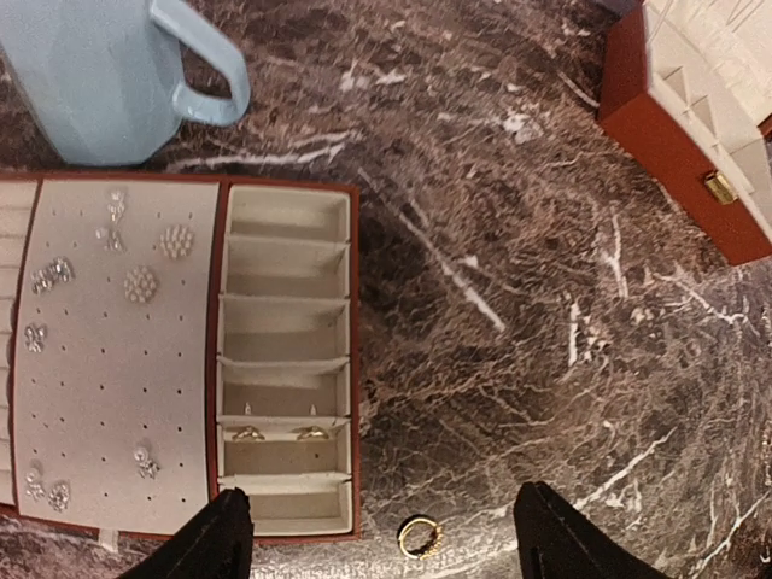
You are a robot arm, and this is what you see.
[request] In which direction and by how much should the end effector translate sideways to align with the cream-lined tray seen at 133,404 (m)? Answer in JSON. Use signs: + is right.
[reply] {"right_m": -0.097}
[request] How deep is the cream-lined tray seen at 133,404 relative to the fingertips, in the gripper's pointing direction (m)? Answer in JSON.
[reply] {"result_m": 0.045}
